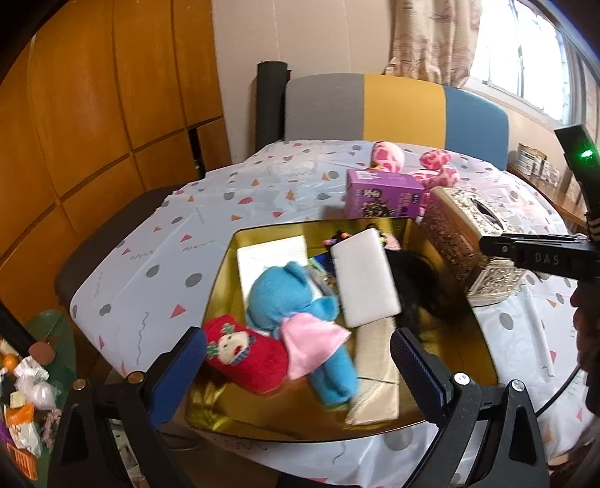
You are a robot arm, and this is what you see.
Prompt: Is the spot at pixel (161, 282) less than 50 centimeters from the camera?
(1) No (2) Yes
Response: (2) Yes

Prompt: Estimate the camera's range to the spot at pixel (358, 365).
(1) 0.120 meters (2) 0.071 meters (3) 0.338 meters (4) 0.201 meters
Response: (4) 0.201 meters

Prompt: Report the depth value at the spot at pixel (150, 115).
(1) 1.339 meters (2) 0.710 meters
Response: (2) 0.710 meters

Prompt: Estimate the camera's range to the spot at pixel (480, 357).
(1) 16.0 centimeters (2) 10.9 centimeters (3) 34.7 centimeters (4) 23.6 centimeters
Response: (1) 16.0 centimeters

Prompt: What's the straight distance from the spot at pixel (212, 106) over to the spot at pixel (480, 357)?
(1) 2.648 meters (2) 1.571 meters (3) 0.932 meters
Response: (2) 1.571 meters

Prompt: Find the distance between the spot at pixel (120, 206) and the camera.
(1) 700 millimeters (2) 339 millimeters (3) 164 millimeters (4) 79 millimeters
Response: (1) 700 millimeters

